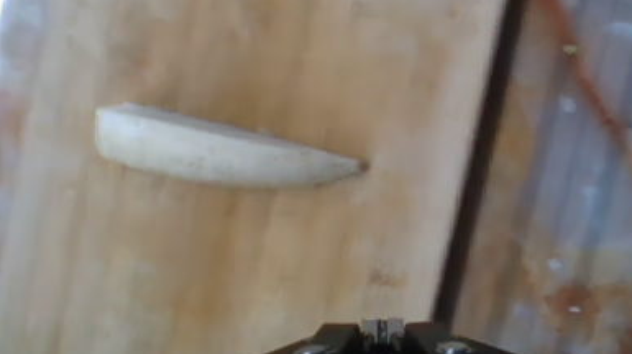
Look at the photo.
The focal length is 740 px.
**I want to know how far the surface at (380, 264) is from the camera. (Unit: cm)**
Close to 40.9 cm.

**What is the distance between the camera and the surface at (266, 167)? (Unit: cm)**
It's roughly 38.7 cm from the lens.

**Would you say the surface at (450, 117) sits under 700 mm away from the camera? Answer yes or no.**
yes

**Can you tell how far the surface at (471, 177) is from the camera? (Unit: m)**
0.413 m or so.

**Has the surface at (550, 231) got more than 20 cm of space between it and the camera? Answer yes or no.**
yes

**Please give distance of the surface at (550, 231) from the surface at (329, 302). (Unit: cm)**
Best guess: 13.1 cm.

